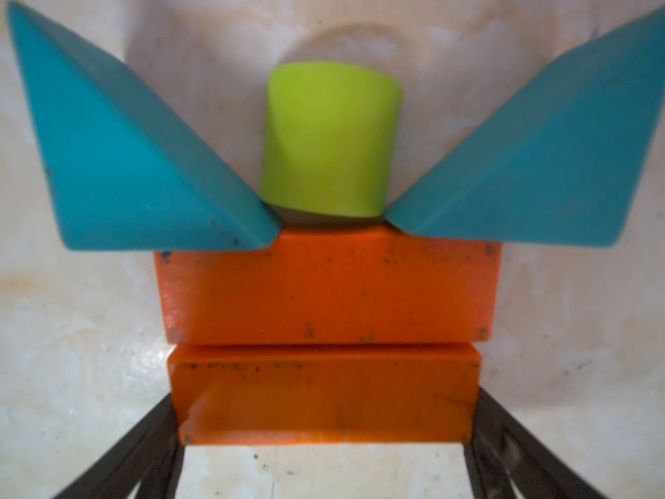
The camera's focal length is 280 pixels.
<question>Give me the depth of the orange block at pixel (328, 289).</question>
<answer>7.2 cm.</answer>
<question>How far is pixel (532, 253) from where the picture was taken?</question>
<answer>9.2 cm.</answer>
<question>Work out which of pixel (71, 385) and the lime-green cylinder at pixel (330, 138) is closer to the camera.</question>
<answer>The lime-green cylinder at pixel (330, 138).</answer>
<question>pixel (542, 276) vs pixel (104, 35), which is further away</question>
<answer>Pixel (542, 276).</answer>
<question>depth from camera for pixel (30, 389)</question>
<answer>9.0 cm.</answer>
